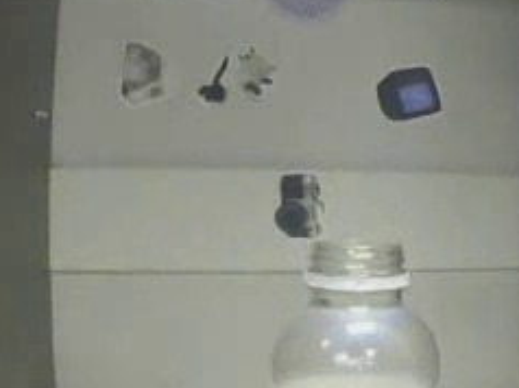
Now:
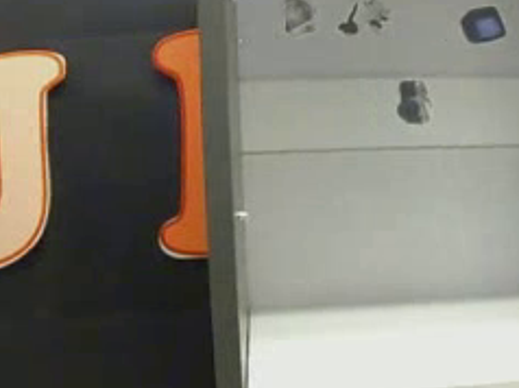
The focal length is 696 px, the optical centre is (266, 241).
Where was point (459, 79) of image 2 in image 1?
[367, 173]
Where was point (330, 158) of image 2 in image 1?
[175, 282]
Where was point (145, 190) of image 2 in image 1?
out of view
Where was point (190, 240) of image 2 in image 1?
hidden
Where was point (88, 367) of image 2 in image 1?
out of view
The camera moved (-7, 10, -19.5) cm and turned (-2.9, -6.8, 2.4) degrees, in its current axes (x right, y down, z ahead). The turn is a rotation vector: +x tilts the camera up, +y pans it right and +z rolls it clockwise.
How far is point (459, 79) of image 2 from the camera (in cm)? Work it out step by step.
Match in image 1: (367, 173)
Lens distortion: too large to triangulate
Depth by eye ≈ 65.5 cm
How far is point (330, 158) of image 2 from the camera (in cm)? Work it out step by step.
Match in image 1: (175, 282)
Lens distortion: too large to triangulate
Depth by eye ≈ 66.0 cm
